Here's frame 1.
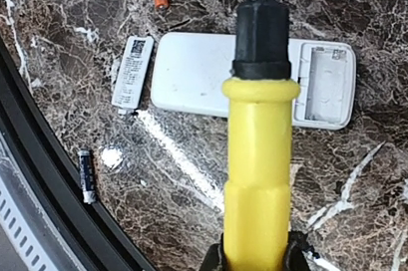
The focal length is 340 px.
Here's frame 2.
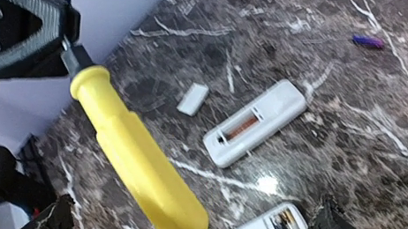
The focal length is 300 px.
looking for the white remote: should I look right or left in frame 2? right
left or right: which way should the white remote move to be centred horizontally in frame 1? right
